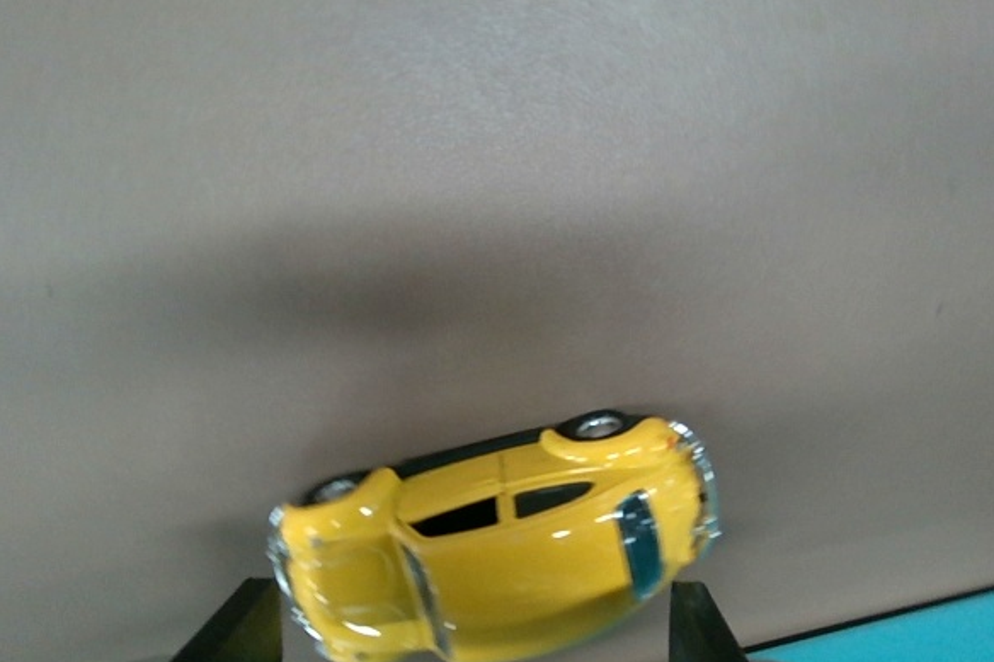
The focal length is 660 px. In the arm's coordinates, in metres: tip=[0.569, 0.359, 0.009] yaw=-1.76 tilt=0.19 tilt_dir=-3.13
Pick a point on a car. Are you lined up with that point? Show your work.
Car: at (492, 552)
Where the gripper would land: (478, 597)
Offset right in the picture ≈ 0.005 m
Offset up in the picture ≈ 0.023 m
Picture right, in the arm's axes = (cos(yaw), sin(yaw)) = (cos(-1.76), sin(-1.76)) = (-0.188, -0.982)
Picture up, in the arm's axes = (-sin(yaw), cos(yaw)) = (0.982, -0.188)
Move = offset right × picture right + offset up × picture up = 0.005 × (-0.188, -0.982) + 0.023 × (0.982, -0.188) = (0.022, -0.009) m
New position = tip + move = (0.569, 0.359) + (0.022, -0.009) = (0.591, 0.350) m
Distance to move = √(0.022² + (-0.009)²) = 0.024 m
Lined up (within 0.02 m)? 0.024 ≥ 0.02, so no
